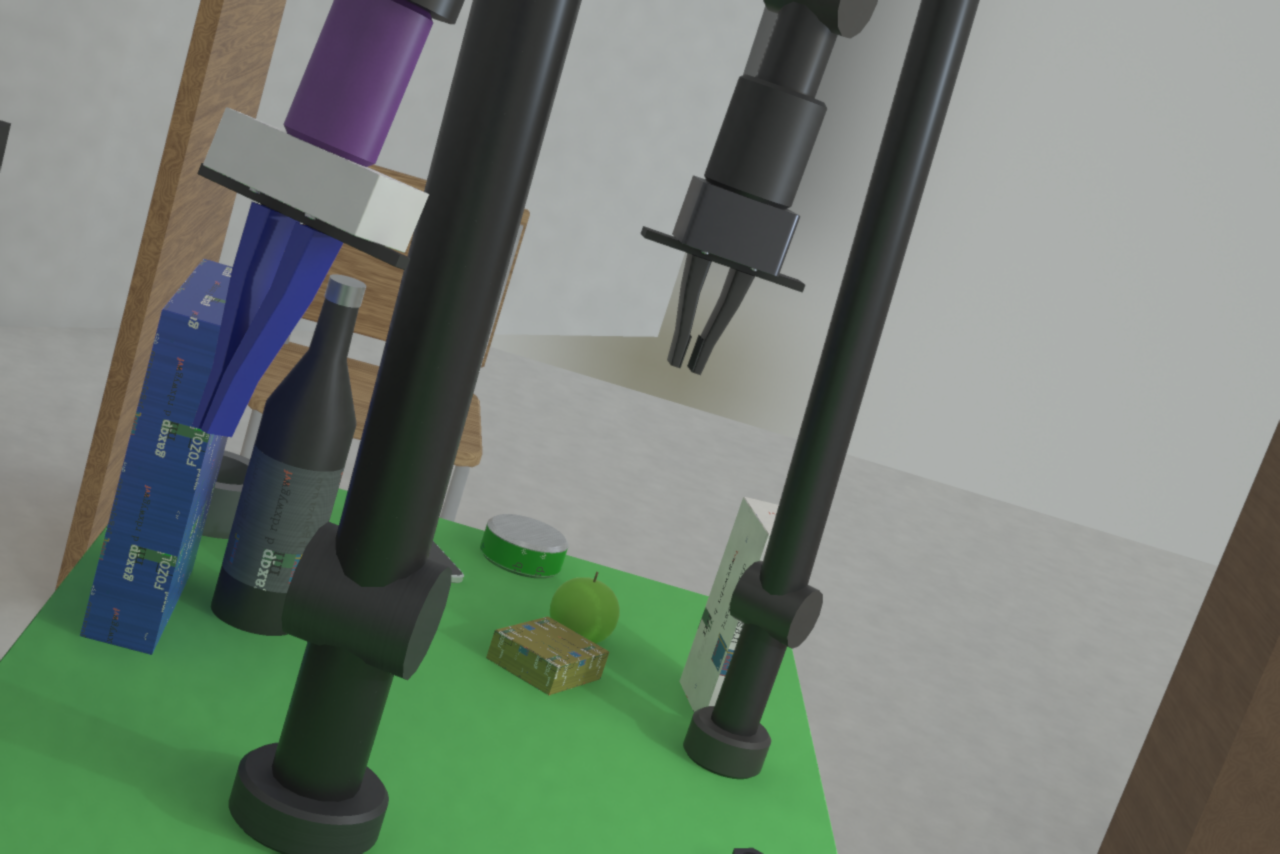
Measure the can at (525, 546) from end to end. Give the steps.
Physical span ≈ 8.2 cm
Edge pixels: (484, 533), (563, 559)
Apparent span = √((563 - 484)² + (559 - 533)²) = 83 px
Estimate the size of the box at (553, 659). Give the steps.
Physical span ≈ 9.4 cm
Edge pixels: (501, 629), (592, 681)
Apparent span = √((592 - 501)² + (681 - 629)²) = 105 px
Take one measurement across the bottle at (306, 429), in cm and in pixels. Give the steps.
Physical span ≈ 30.8 cm
Edge pixels: (249, 632), (349, 277)
Apparent span = √((349 - 249)² + (632 - 277)²) = 369 px
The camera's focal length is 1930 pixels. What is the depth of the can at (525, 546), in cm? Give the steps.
Depth = focal length × physical span / apparent span = 1930 × 8.2 / 83 = 190.7 cm
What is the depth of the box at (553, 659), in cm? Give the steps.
Depth = focal length × physical span / apparent span = 1930 × 9.4 / 105 = 172.8 cm
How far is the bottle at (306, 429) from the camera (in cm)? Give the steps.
Depth = focal length × physical span / apparent span = 1930 × 30.8 / 369 = 161.1 cm
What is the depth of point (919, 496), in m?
6.057
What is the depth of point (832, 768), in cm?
385.2
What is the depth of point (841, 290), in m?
1.492
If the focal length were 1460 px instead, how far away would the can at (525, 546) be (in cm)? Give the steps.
Depth = focal length × physical span / apparent span = 1460 × 8.2 / 83 = 144.2 cm
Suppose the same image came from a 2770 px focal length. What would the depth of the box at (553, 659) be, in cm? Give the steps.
Depth = focal length × physical span / apparent span = 2770 × 9.4 / 105 = 248.0 cm
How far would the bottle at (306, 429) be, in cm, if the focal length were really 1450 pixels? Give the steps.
Depth = focal length × physical span / apparent span = 1450 × 30.8 / 369 = 121.0 cm
